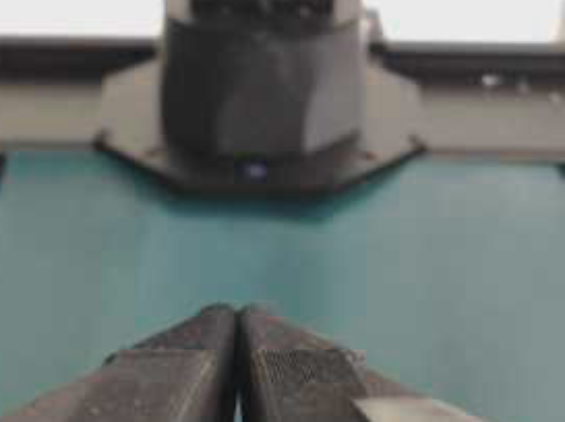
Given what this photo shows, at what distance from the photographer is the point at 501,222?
69.6 cm

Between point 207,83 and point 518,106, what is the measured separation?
0.212 m

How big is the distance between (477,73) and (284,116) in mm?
194

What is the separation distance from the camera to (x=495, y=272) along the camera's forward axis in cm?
65.3

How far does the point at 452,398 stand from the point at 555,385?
47 millimetres

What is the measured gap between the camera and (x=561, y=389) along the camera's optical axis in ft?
1.871

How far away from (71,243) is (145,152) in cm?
8.8

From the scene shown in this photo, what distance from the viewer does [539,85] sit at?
2.760 ft

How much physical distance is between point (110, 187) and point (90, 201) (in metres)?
0.019

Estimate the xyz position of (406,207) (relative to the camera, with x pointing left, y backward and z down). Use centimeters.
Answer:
(-6.7, -70.8, -0.2)

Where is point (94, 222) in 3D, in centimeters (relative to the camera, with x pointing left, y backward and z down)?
(9.9, -69.0, 0.6)

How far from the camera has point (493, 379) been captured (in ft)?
1.889

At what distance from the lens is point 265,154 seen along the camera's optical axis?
0.722 metres

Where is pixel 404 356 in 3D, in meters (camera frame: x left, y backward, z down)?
(-0.055, -0.589, 0.065)

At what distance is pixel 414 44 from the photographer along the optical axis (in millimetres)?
862

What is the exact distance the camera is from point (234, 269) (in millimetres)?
650

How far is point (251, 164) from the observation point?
720 mm

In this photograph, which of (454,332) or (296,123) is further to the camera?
(296,123)

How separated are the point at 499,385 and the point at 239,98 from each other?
226 mm
